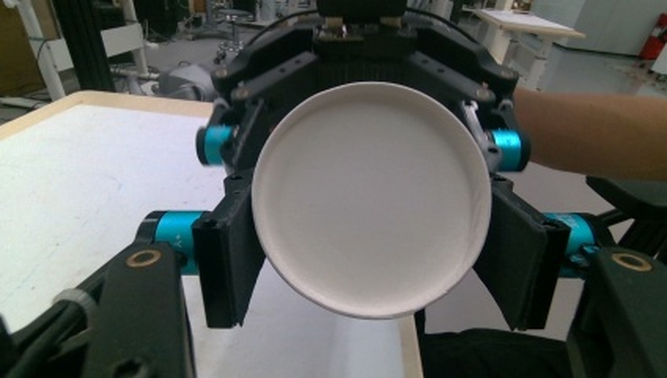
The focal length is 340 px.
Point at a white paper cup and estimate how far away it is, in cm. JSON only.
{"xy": [372, 186], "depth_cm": 8.0}
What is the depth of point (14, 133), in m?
0.464
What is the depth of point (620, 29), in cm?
423.3
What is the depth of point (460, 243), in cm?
7.7
